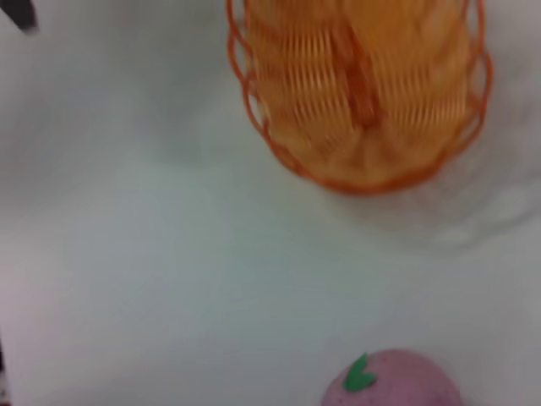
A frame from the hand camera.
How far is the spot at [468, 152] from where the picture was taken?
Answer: 29.2 cm
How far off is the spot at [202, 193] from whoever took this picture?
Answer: 32.1 cm
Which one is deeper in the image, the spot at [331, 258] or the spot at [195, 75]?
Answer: the spot at [195, 75]
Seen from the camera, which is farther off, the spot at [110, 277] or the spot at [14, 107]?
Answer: the spot at [14, 107]
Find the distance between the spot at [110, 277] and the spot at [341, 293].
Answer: 14.1 cm
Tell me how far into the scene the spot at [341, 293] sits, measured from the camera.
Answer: 27.9 cm
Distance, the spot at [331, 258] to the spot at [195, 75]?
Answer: 16.2 cm
